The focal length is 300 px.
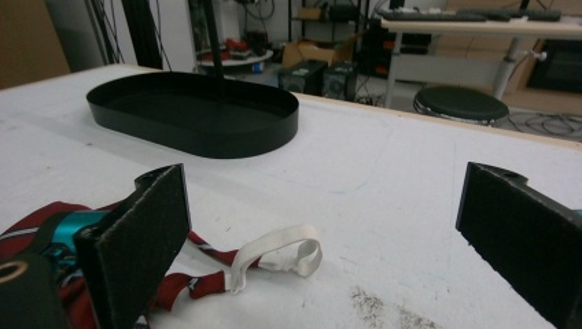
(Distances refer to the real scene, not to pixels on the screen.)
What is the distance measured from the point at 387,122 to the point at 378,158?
9.7 centimetres

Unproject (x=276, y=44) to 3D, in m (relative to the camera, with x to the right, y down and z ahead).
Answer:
(-0.150, -1.289, 3.205)

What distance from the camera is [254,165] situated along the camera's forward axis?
300mm

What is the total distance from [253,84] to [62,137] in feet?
0.790

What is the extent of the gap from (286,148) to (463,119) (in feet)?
2.998

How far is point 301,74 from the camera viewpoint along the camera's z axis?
5.378 ft

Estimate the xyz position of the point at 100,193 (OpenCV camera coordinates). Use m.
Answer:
(-0.164, 0.026, 0.257)

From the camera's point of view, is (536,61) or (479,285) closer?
(479,285)

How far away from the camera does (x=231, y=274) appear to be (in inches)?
7.01

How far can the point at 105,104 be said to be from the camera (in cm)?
42.6

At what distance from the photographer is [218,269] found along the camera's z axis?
0.191 meters

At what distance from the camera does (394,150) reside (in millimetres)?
327

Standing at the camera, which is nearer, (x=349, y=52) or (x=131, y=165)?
(x=131, y=165)

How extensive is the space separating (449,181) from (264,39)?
3195 millimetres

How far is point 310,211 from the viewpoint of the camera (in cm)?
24.0

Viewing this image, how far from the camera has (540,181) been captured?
27.3cm

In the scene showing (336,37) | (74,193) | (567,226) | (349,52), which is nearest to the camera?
(567,226)
